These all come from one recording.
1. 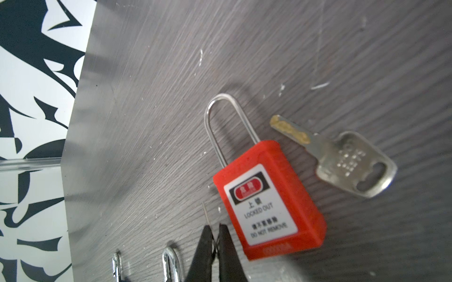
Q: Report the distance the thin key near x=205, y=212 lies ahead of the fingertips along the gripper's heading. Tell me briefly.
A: Still 28 mm.
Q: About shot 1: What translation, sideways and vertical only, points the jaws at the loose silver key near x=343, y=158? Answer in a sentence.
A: 58 mm to the right and 49 mm up should do it.
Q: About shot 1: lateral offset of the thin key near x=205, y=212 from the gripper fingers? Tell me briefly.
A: For the thin key near x=205, y=212: 7 mm to the left.
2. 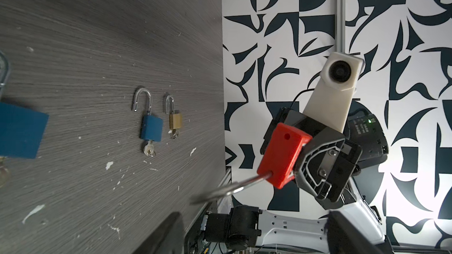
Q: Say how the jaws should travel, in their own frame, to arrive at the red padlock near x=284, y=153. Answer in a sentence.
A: It needs 22 mm to the right, 7 mm up and 43 mm forward.
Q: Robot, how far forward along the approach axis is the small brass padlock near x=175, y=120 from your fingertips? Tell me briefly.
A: 269 mm.
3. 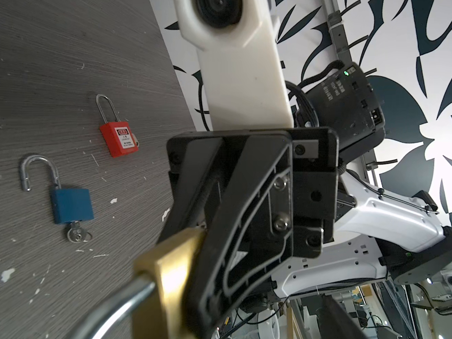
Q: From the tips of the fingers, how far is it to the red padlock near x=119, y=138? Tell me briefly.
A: Approximately 330 mm.
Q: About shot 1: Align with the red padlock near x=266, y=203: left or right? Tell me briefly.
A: Right for the red padlock near x=266, y=203.
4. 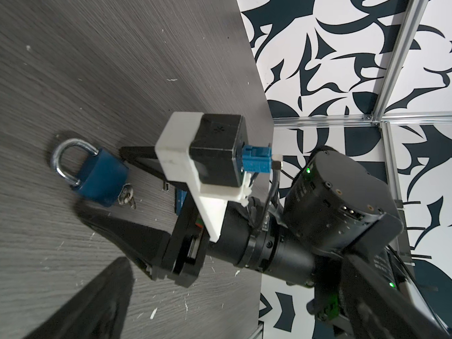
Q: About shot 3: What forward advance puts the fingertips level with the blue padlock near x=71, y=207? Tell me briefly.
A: Something like 155 mm.
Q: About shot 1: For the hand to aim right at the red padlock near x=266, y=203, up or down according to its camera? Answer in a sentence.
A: Go up.
